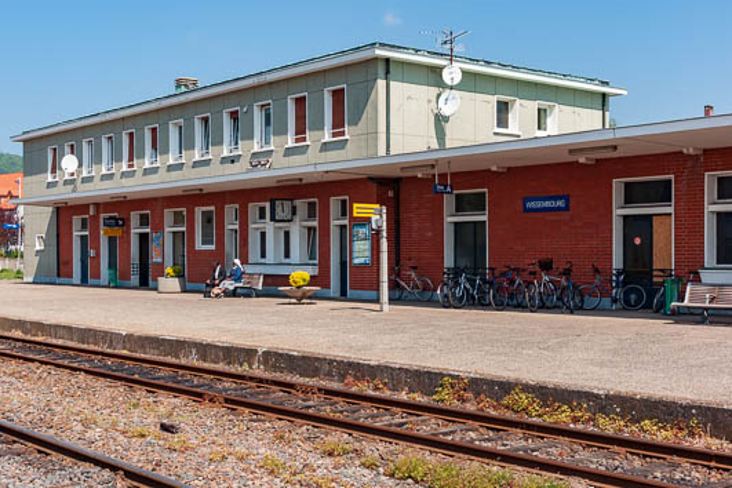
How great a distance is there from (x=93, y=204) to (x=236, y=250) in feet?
33.0

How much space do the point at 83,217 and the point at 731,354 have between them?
3047cm

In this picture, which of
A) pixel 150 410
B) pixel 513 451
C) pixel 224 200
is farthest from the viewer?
pixel 224 200

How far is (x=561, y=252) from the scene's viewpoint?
19508 millimetres

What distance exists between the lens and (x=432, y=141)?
2468 centimetres

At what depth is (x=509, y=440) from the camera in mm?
8056

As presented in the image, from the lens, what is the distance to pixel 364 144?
78.0ft

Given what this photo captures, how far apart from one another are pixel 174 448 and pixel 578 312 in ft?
40.1

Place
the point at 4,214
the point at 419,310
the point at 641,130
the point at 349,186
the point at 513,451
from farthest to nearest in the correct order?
1. the point at 4,214
2. the point at 349,186
3. the point at 419,310
4. the point at 641,130
5. the point at 513,451

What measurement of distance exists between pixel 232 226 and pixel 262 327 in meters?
13.0

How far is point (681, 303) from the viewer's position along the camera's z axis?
15305 mm

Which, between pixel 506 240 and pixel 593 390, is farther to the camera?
pixel 506 240

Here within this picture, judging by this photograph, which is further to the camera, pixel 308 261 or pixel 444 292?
pixel 308 261

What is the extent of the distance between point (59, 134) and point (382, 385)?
31032mm

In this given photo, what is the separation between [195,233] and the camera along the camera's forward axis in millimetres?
30237

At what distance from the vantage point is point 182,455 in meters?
7.63

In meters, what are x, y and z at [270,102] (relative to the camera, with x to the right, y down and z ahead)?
(-2.79, -4.14, 26.94)

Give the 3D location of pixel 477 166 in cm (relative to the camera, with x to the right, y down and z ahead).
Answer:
(250, -174, 2051)

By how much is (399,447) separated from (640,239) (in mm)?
11877

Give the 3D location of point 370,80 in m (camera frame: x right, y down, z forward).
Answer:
(0.11, -4.22, 23.68)

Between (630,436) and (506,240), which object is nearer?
(630,436)

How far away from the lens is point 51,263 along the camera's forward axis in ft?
129

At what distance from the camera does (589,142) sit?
16.6m
